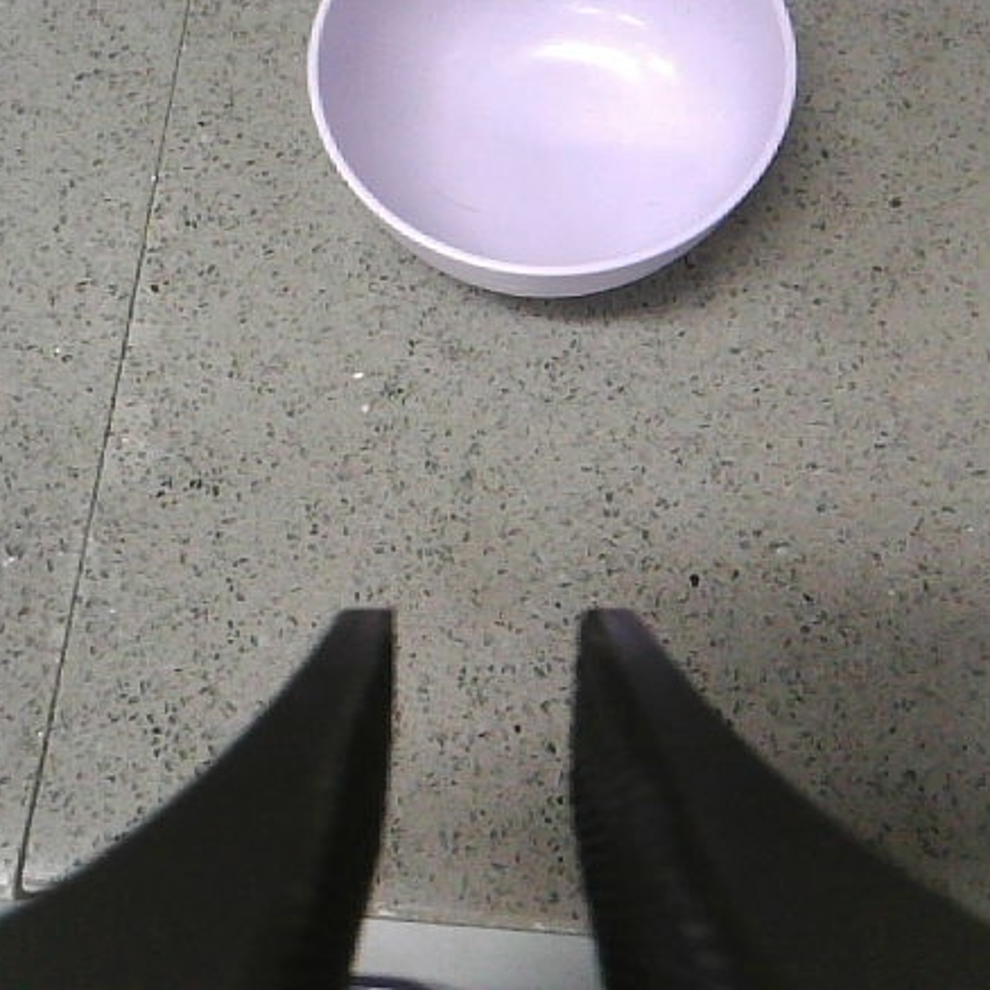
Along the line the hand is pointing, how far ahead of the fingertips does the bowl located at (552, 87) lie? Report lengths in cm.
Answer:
Approximately 27.2 cm.
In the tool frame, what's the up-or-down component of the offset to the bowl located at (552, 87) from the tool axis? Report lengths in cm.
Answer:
You need 3.9 cm up.
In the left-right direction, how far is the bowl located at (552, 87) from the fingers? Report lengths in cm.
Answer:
I'd say 2.3 cm to the right.
